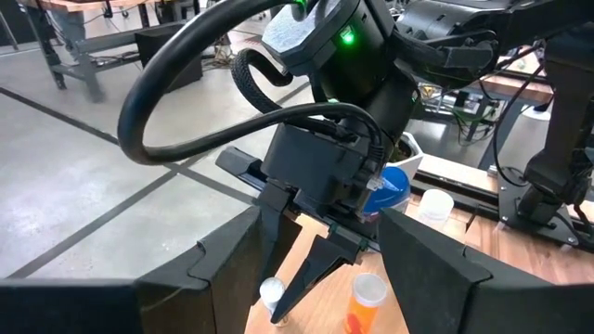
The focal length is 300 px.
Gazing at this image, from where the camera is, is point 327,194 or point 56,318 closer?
point 56,318

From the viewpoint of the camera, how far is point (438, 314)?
70 millimetres

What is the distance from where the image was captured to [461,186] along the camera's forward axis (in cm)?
65.7

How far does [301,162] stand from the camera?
0.20 m

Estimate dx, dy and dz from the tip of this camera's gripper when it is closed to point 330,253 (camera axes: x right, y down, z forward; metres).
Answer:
(0.013, 0.042, 0.107)

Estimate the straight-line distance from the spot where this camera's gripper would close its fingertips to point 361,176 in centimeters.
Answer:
9.3

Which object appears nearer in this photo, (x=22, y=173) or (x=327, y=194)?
(x=327, y=194)

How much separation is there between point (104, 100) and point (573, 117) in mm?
3473

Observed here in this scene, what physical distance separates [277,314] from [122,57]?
4.20 meters

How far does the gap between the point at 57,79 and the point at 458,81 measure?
4.16 m

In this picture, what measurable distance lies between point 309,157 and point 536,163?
1.760 ft

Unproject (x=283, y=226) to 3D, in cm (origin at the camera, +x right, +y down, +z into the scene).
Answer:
(-1.2, 4.3, 22.6)

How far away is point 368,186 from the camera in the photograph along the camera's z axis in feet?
0.66

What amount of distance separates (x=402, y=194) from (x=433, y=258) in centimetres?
24.5

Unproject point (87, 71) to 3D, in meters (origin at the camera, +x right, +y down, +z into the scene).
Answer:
(-2.210, -1.023, 3.111)

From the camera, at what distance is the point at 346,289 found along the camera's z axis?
440 millimetres

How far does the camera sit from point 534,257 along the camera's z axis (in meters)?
0.53

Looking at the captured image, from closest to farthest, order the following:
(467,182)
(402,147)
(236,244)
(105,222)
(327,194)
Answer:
(236,244)
(327,194)
(402,147)
(467,182)
(105,222)

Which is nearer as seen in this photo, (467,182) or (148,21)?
(467,182)

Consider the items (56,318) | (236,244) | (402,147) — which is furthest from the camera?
(402,147)

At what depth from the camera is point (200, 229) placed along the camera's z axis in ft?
5.43

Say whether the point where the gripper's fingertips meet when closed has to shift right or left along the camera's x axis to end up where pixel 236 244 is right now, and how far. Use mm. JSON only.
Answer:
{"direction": "left", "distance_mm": 26}

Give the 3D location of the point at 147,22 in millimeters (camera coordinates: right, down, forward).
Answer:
(-1871, -1811, 3669)

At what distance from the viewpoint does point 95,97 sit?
298.8 cm

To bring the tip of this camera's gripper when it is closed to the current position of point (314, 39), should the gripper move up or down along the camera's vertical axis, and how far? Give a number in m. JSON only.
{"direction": "up", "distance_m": 0.092}

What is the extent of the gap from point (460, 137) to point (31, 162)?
3263mm

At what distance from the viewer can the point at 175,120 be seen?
274.5cm
